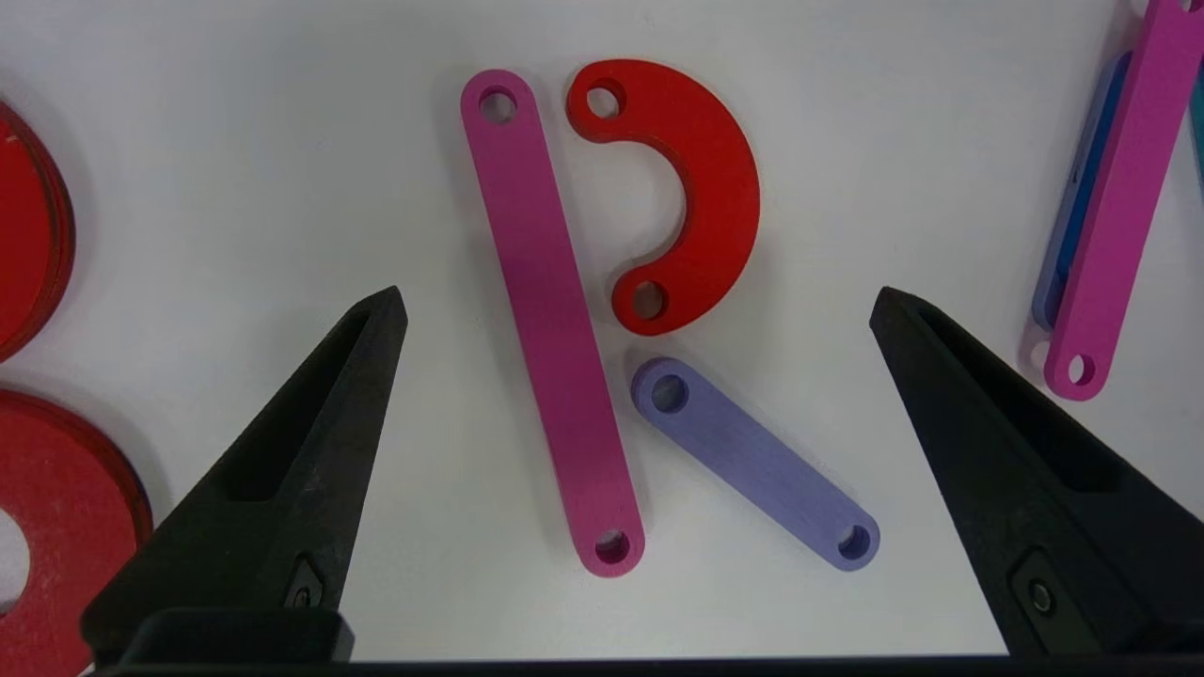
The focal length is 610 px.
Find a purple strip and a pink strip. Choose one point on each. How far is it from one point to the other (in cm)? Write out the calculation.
Purple strip: at (757, 460), depth ≈ 16.2 cm
Pink strip: at (550, 321), depth ≈ 14.7 cm
Difference in the image plane ≈ 6.6 cm
Depth difference = 16.2 - 14.7 = 1.5 cm
Total distance = √(difference in the image plane² + depth difference²) = √(6.6² + 1.5²) = 6.8 cm
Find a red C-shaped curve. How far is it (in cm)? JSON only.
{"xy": [700, 187], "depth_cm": 15.3}
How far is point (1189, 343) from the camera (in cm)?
19.7
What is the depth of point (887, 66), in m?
0.168
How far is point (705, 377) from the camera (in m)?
0.164
